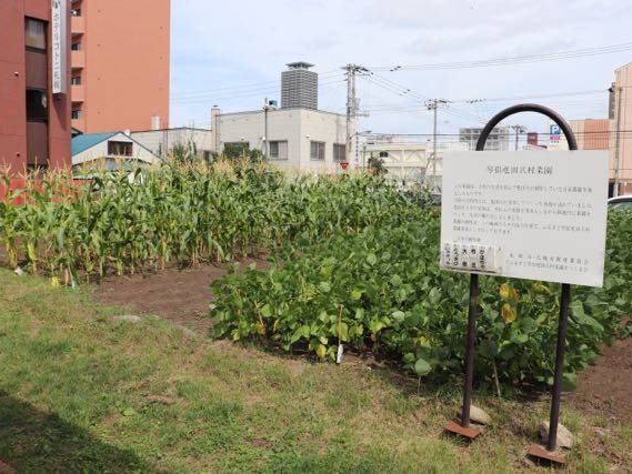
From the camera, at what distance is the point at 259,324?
5586 millimetres

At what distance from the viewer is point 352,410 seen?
4.30 m

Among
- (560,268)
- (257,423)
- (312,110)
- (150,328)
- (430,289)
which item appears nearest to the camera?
(560,268)

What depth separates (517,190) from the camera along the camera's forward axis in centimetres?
361

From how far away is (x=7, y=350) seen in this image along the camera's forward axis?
5778 mm

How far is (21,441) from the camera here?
4032 mm

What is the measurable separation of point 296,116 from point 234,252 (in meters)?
34.8

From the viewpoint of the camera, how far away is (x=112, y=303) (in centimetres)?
754

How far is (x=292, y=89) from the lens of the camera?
59.6 m

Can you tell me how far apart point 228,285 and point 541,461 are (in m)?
3.19

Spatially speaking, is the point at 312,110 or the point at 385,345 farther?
the point at 312,110

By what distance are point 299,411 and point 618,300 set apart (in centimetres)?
267

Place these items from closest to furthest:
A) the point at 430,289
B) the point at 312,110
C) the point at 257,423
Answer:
1. the point at 257,423
2. the point at 430,289
3. the point at 312,110

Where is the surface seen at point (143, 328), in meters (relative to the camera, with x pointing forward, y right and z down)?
(6.21, -1.78, 0.94)

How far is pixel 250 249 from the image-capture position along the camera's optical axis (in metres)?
11.3

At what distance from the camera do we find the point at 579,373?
16.0 feet

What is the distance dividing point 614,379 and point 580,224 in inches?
79.5

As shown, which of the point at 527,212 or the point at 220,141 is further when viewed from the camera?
the point at 220,141

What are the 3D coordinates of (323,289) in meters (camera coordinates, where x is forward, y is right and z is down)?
(5.11, 0.07, 0.45)

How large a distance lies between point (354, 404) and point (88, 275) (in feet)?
19.0

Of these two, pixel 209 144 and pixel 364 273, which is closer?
pixel 364 273

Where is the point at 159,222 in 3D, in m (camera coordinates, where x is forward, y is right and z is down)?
(9.50, -2.48, -0.23)

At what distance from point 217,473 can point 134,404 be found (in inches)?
50.4
